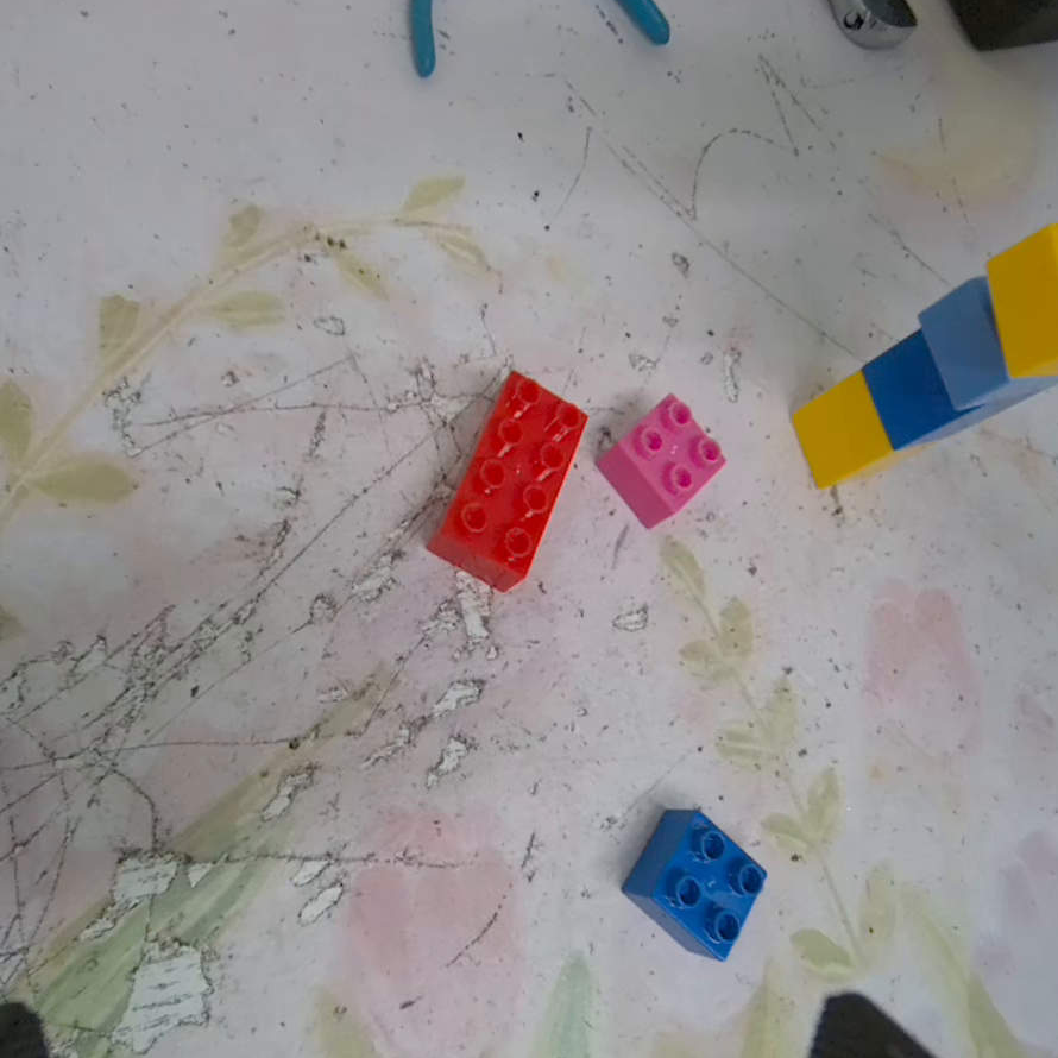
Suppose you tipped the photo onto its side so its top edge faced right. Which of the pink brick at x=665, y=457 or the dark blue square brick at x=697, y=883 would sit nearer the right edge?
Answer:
the pink brick
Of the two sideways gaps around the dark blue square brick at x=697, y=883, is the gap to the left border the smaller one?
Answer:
no
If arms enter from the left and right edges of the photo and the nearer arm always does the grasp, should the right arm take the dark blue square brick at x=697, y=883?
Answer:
yes
